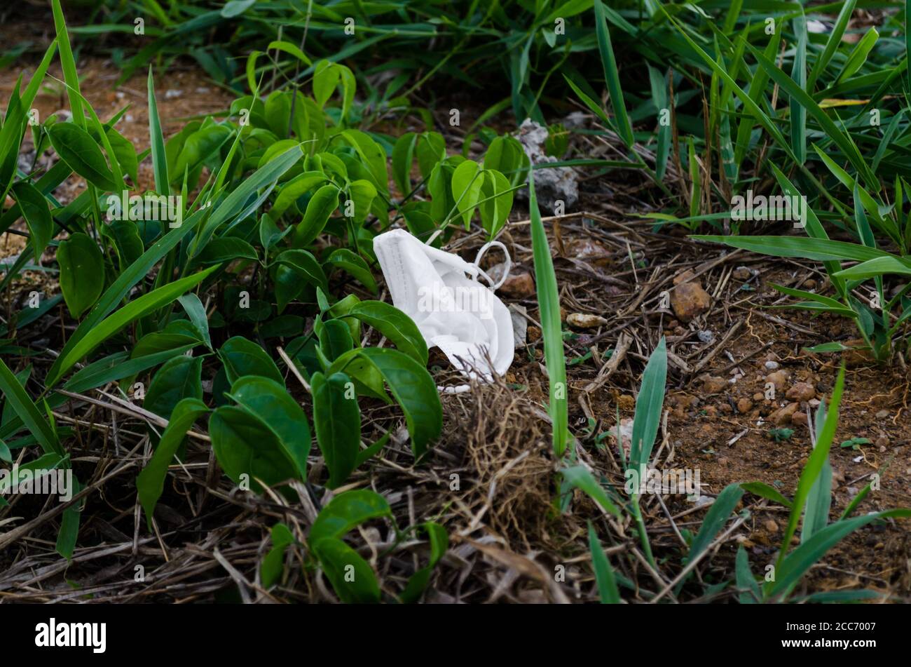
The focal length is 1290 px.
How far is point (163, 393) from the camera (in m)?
0.80
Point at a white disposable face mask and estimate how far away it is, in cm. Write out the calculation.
Position in the image: (448, 302)
Edges: (382, 233), (509, 366)
Size in the image = sqrt((509 - 382)^2 + (366 - 233)^2) = 184 px
True size: about 13.4 cm
Distance = focal length * true size / size in the image = 1290 * 13.4 / 184 = 93.9 cm
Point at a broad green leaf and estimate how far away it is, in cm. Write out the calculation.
Position in the image: (121, 292)
Edges: (46, 382), (197, 212)
Size in the image = sqrt((197 - 46)^2 + (382 - 212)^2) = 227 px
True size: about 15.0 cm
Distance = focal length * true size / size in the image = 1290 * 15.0 / 227 = 85.2 cm
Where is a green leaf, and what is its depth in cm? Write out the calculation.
Position in the image: (550, 320)
Edges: (531, 172), (564, 451)
Size in the image = sqrt((564 - 531)^2 + (451 - 172)^2) = 281 px
True size: about 17.0 cm
Distance = focal length * true size / size in the image = 1290 * 17.0 / 281 = 78.0 cm
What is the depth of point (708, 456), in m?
0.87
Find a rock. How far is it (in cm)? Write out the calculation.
Position in the image: (546, 177)
Edges: (525, 120), (565, 210)
Size in the image = sqrt((565 - 525)^2 + (210 - 120)^2) = 98 px
True size: about 8.4 cm
Distance = focal length * true size / size in the image = 1290 * 8.4 / 98 = 110.6 cm
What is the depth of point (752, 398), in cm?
91.4
